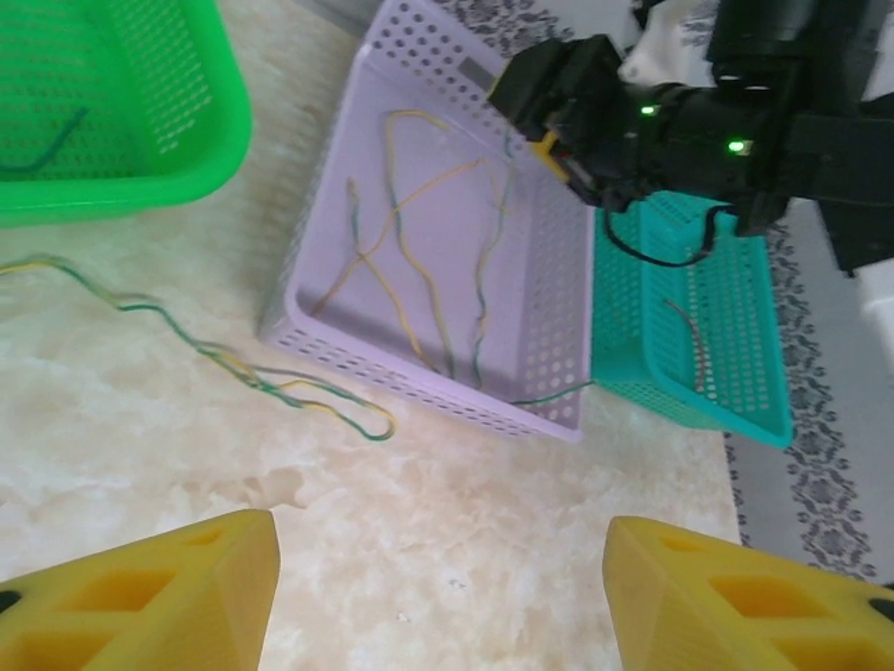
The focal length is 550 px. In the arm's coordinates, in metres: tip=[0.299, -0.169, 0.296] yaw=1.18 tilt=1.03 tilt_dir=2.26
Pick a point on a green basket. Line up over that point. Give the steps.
Green basket: pixel (168, 97)
Spot straight below the gripper: (127, 558)
Gap right in the picture ~ -0.041 m, ignoring height (the point only appears right of the landing spot because of the viewpoint)
Gap up in the picture ~ 0.268 m
Picture right, in the arm's axes = (cos(yaw), sin(yaw)) = (cos(1.18), sin(1.18)) = (0.381, 0.925)
Picture up, in the arm's axes = (-sin(yaw), cos(yaw)) = (-0.925, 0.381)
Move = gap right * picture right + gap up * picture up = -0.041 * (0.381, 0.925) + 0.268 * (-0.925, 0.381) = (-0.264, 0.064) m
New position = tip + move = (0.299, -0.169) + (-0.264, 0.064) = (0.035, -0.105) m
Length of the move = sqrt((-0.264)**2 + 0.064**2) = 0.272 m
Lined up before moving (within 0.02 m)? 0.272 >= 0.02, so no
